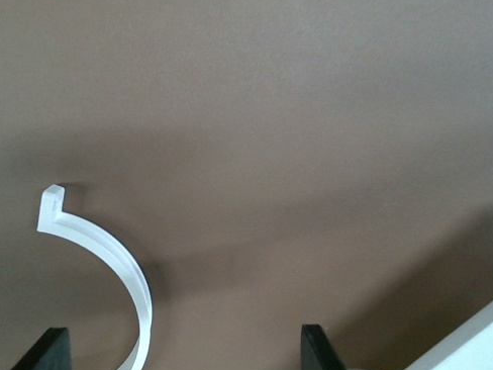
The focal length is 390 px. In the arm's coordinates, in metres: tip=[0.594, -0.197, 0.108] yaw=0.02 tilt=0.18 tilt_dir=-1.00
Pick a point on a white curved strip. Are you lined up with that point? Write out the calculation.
White curved strip: at (112, 264)
Going straight down, the gripper lands at: (181, 236)
Error right in the image ~ -0.045 m
Error up in the image ~ -0.009 m
Image right, in the arm's axes = (cos(yaw), sin(yaw)) = (cos(0.02), sin(0.02)) = (1.000, 0.020)
Image up, in the arm's axes = (-sin(yaw), cos(yaw)) = (-0.020, 1.000)
Move = error right * image right + error up * image up = -0.045 * (1.000, 0.020) + (-0.009) * (-0.020, 1.000) = (-0.045, -0.010) m
Target = tip + move = (0.594, -0.197) + (-0.045, -0.010) = (0.549, -0.207) m
Length of the move = sqrt((-0.045)**2 + (-0.010)**2) = 0.046 m
Lined up (within 0.02 m)? 0.046 >= 0.02, so no
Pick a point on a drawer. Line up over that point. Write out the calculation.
Drawer: at (481, 355)
Going straight down, the gripper lands at: (181, 236)
Error right in the image ~ 0.175 m
Error up in the image ~ -0.059 m
Image right, in the arm's axes = (cos(yaw), sin(yaw)) = (cos(0.02), sin(0.02)) = (1.000, 0.020)
Image up, in the arm's axes = (-sin(yaw), cos(yaw)) = (-0.020, 1.000)
Move = error right * image right + error up * image up = 0.175 * (1.000, 0.020) + (-0.059) * (-0.020, 1.000) = (0.176, -0.055) m
Target = tip + move = (0.594, -0.197) + (0.176, -0.055) = (0.770, -0.252) m
Length of the move = sqrt(0.176**2 + (-0.055)**2) = 0.184 m
Lined up before moving (within 0.02 m)? 0.184 >= 0.02, so no
